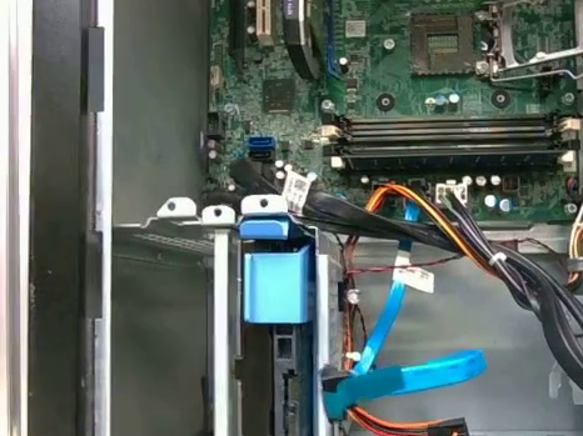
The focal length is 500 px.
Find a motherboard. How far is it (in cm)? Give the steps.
Location: (352, 80)
Endpoints: (210, 100), (579, 100)
Size in pixels = 579 - 210 = 369 px
True size: about 24.3 cm
Distance from the camera = focal length * true size / size in pixels = 500 * 24.3 / 369 = 32.9 cm
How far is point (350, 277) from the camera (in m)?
0.27
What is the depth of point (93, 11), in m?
0.18
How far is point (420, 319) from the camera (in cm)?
34.0
